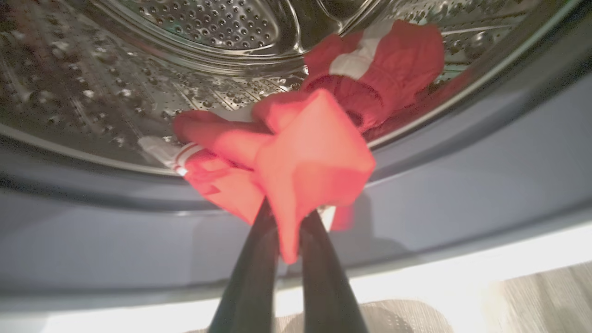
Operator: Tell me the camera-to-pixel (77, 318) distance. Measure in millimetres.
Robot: 183 millimeters
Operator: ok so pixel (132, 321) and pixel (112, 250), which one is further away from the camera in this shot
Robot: pixel (132, 321)
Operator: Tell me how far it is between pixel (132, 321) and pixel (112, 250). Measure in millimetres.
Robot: 106 millimeters
